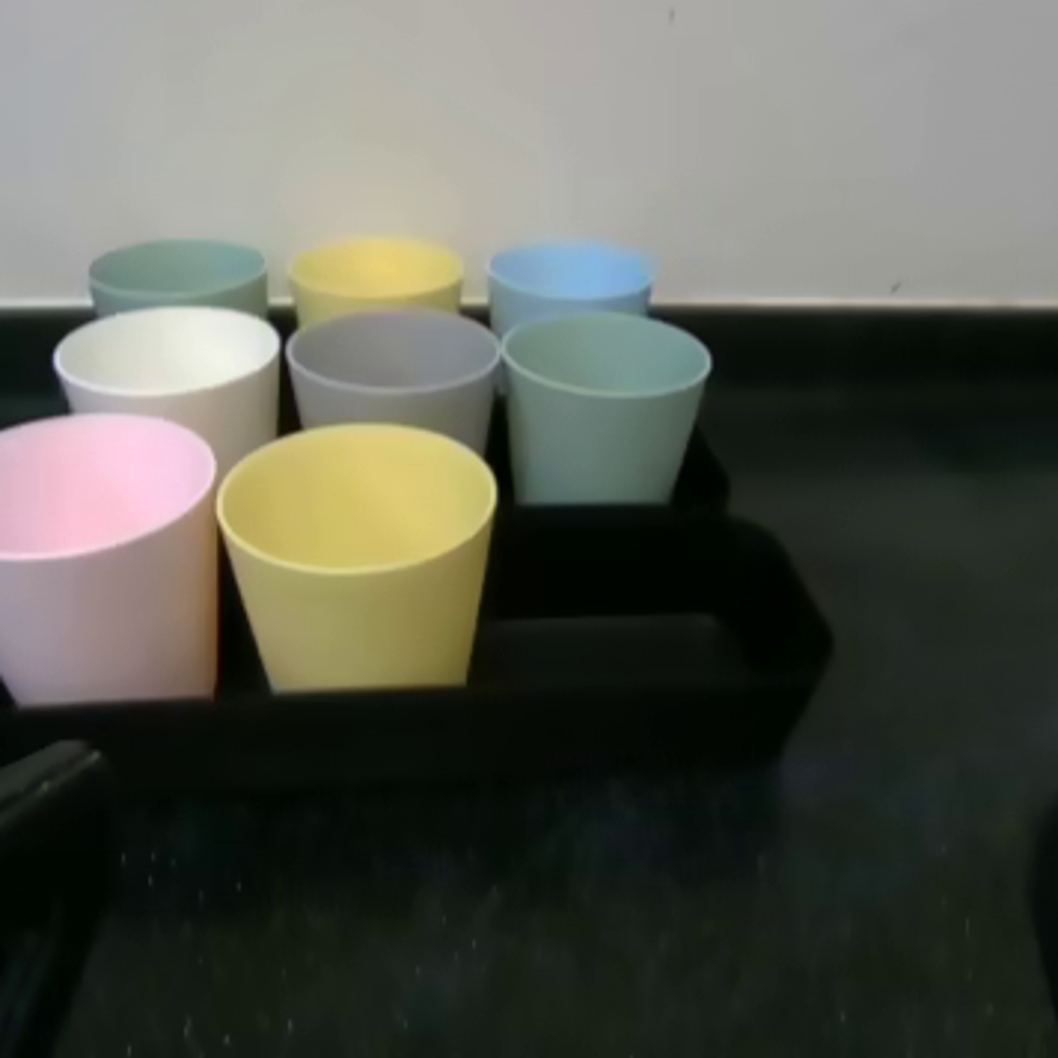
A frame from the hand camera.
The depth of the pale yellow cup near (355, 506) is 29 centimeters.
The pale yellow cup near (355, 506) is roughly 6 centimeters across.
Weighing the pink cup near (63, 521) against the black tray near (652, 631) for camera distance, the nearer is the pink cup.
